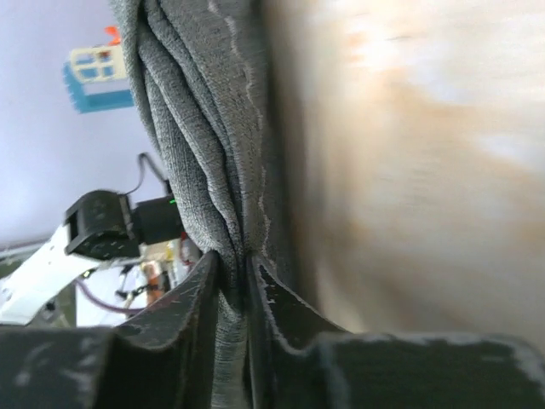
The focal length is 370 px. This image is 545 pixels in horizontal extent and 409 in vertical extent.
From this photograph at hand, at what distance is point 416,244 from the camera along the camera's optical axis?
0.094 meters

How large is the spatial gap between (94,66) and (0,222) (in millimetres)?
490

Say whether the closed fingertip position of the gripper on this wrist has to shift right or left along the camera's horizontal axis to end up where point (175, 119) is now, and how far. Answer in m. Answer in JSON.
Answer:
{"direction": "left", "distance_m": 0.020}

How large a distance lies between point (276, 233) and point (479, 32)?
10.6cm

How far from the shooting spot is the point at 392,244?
10.2 cm

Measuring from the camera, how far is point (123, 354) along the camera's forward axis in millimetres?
39

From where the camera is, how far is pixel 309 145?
138 mm

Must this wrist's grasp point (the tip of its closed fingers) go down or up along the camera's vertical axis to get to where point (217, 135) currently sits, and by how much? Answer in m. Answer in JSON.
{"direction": "up", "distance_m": 0.048}

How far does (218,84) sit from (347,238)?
0.233 feet

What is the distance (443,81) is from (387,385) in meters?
0.065

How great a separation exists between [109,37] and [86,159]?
247 mm

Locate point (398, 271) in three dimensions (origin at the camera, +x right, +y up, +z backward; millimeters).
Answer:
(34, -18, -103)

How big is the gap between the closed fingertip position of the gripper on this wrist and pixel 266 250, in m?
0.014

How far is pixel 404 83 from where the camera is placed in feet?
0.281

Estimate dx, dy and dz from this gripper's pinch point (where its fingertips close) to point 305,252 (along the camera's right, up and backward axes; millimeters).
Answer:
(30, 0, -16)

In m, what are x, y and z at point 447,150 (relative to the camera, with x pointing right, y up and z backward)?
(0.036, 0.011, -0.079)

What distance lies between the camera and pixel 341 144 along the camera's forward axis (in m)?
0.115

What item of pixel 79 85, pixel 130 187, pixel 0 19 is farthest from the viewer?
pixel 130 187

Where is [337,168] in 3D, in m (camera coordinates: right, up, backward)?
(0.021, 0.012, -0.121)

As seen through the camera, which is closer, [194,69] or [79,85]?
[194,69]

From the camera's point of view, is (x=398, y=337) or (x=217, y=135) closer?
(x=398, y=337)

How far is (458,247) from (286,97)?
9.1cm

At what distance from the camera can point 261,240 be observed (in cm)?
14.6

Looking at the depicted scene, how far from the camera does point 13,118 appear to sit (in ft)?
2.044

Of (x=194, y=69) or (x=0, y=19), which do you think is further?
(x=0, y=19)

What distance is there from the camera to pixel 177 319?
0.079 m

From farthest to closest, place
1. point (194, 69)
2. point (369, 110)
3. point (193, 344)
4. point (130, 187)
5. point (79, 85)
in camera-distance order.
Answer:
point (130, 187) → point (79, 85) → point (194, 69) → point (369, 110) → point (193, 344)
